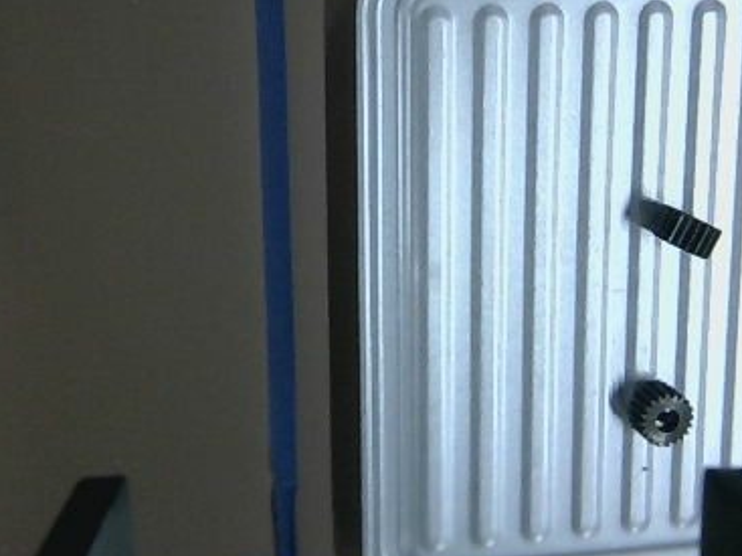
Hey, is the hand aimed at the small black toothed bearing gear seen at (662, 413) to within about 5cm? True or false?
False.
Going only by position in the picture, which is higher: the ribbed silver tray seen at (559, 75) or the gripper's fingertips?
The ribbed silver tray seen at (559, 75).
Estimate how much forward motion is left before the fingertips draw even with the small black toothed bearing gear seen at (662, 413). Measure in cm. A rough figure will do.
19cm.
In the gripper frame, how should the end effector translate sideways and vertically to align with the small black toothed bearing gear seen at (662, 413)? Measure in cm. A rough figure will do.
Right by 11cm and down by 6cm.
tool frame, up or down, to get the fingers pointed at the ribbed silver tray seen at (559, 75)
Up.
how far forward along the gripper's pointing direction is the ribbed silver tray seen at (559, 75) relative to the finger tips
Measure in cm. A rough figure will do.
18cm.
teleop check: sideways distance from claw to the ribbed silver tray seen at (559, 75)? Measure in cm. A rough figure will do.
Right by 7cm.
